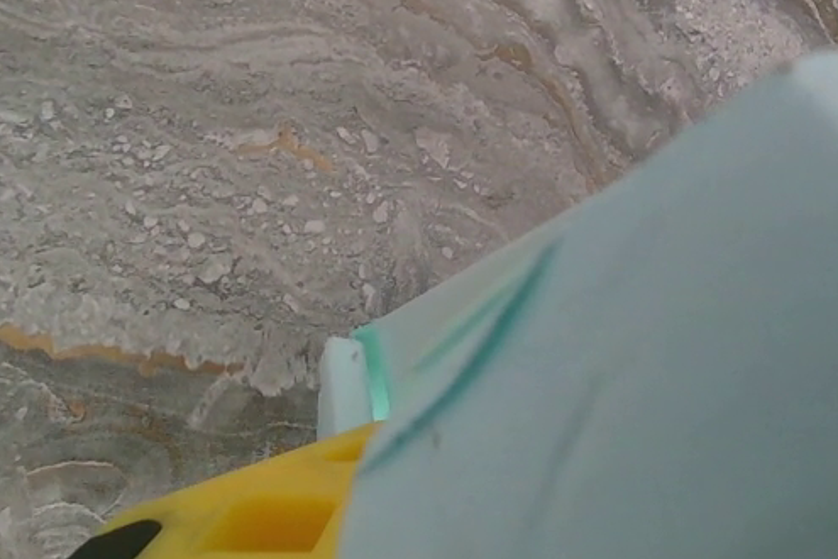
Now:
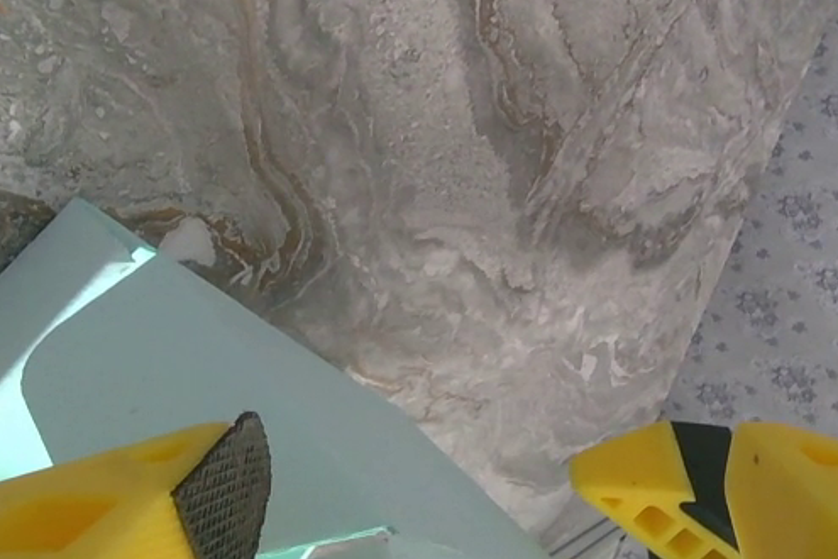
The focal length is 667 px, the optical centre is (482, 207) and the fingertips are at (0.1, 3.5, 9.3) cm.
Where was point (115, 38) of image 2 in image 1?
[438, 164]
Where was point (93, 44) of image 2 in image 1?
[419, 178]
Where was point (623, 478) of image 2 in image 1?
out of view
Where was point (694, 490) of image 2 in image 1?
out of view
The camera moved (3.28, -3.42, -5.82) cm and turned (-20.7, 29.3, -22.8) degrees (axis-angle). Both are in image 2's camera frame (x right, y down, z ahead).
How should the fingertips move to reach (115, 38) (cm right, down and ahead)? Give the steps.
Same point in image 1: (438, 164)
Lens distortion: small
Corrected for the turn = (438, 164) rotated by (20.7, -29.3, 22.8) degrees = (114, -230)
Shift in y = -230 − 38 = -268 px
Pixels from centre = -230 − 207 = -437 px
Depth = (focal length × move down − pixels from centre × move ahead) ÷ shift = (667 × (-3.42) − (-437) × (-5.82)) ÷ (-268) = (-2281.14 − 2543.34) ÷ (-268) = -4824.48 ÷ (-268) = 18.0 cm
Right of the camera = (x − centre x) × depth ÷ focal length = (115 − 482) × 18.0 ÷ 667 = -9.9 cm
Down from the camera = (y − centre y) × depth ÷ focal length = (38 − 207) × 18.0 ÷ 667 = -4.6 cm
From the fingertips = (right, down, depth) − fingertips = (-9.9, -4.6, 18.0) − (0.1, 3.5, 9.3) = (-10.0, -8.1, 8.7) cm
Would closing now pinch that exact spot? no
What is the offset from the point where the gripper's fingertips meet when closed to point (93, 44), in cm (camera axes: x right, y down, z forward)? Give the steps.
Same point in image 1: (419, 178)
Lens distortion: small
Corrected for the turn = (419, 178) rotated by (20.7, -29.3, 22.8) degrees = (80, -227)
Shift in y = -227 − 44 = -271 px
Pixels from centre = -227 − 207 = -434 px
Depth = (focal length × move down − pixels from centre × move ahead) ÷ shift = (667 × (-3.42) − (-434) × (-5.82)) ÷ (-271) = (-2281.14 − 2525.88) ÷ (-271) = -4807.02 ÷ (-271) = 17.7 cm
Right of the camera = (x − centre x) × depth ÷ focal length = (93 − 482) × 17.7 ÷ 667 = -10.3 cm
Down from the camera = (y − centre y) × depth ÷ focal length = (44 − 207) × 17.7 ÷ 667 = -4.3 cm
From the fingertips = (right, down, depth) − fingertips = (-10.3, -4.3, 17.7) − (0.1, 3.5, 9.3) = (-10.4, -7.8, 8.4) cm
Would closing now pinch that exact spot? no
